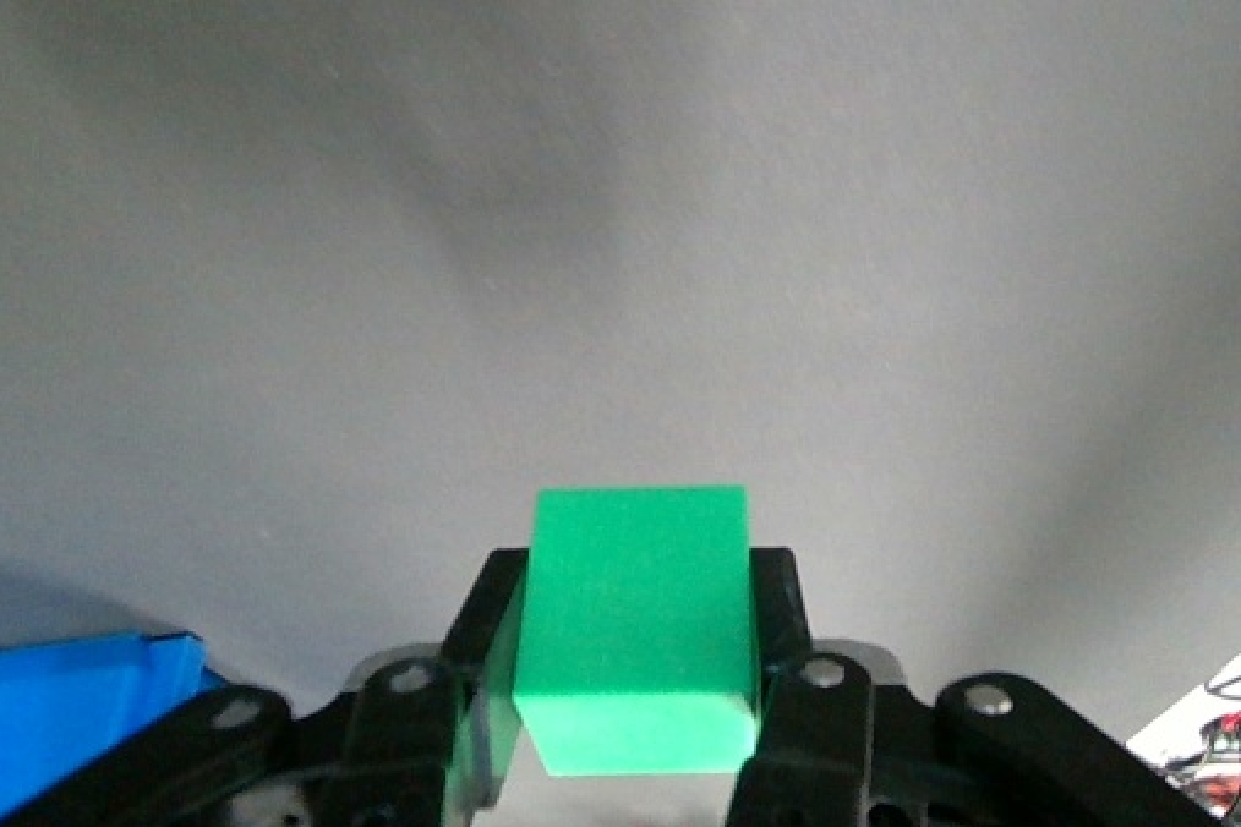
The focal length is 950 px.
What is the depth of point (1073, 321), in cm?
31.2
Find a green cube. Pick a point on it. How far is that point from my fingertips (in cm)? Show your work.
Where the fingertips would meet: at (643, 643), depth ≈ 16.4 cm
Green cube: at (640, 632), depth ≈ 13.7 cm
Forward = object depth - fingertip depth = 13.7 - 16.4 = -2.7 cm
Right of the fingertips ≈ 0.1 cm
Down from the fingertips ≈ -1.2 cm
Distance = √(forward² + right² + down²) = √((-2.7)² + 0.1² + (-1.2)²) = 3.0 cm
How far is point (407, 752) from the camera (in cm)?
10.2
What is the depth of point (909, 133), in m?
0.241
